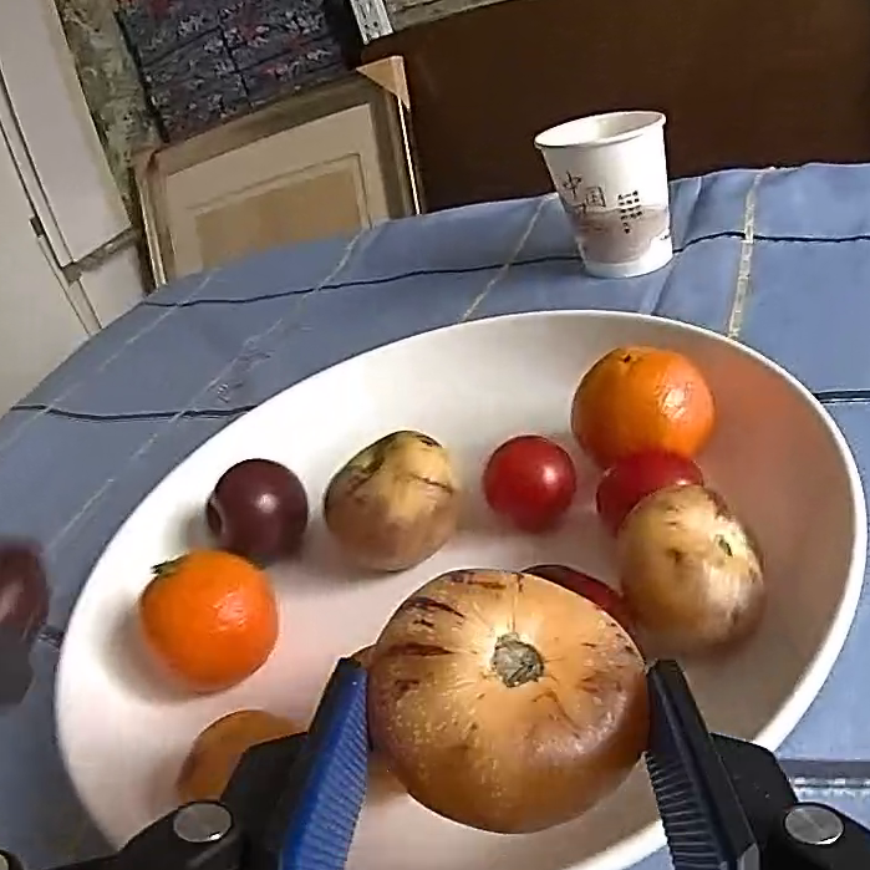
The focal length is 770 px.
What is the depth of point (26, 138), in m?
1.206
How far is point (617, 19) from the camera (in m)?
1.050
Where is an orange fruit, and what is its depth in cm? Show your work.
Pixel: (641, 397)
Edge pixels: (571, 411), (711, 396)
Span in pixels = √((711 − 571)² + (411 − 396)²) = 141 px
Real span ≈ 4.6 cm
Depth = focal length × real span / span in pixels = 770 × 4.6 / 141 = 25.1 cm
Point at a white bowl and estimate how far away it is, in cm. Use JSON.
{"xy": [476, 386], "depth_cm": 32.5}
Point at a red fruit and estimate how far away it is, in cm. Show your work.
Pixel: (530, 476)
Edge pixels: (488, 460), (570, 501)
Span in pixels = √((570 − 488)² + (501 − 460)²) = 92 px
Real span ≈ 3.0 cm
Depth = focal length × real span / span in pixels = 770 × 3.0 / 92 = 25.1 cm
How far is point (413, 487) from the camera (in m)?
0.238
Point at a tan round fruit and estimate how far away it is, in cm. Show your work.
Pixel: (509, 717)
Edge pixels: (369, 701), (646, 701)
Span in pixels = 646 − 369 = 277 px
Real span ≈ 4.3 cm
Depth = focal length × real span / span in pixels = 770 × 4.3 / 277 = 12.0 cm
